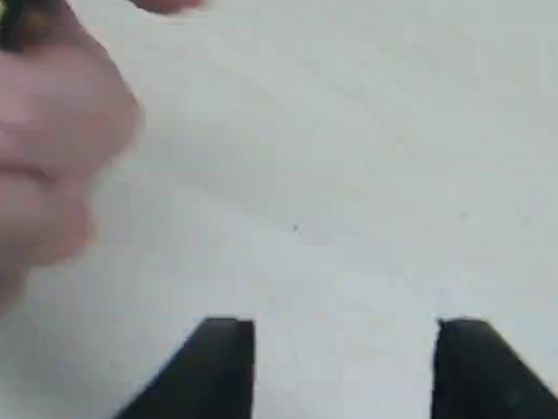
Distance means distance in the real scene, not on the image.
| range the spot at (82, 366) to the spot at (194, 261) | 5.1 centimeters |
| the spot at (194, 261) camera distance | 33.8 centimeters |
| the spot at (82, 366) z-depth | 32.7 centimeters |
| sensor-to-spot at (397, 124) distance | 35.5 centimeters |
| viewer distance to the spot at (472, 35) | 36.5 centimeters |
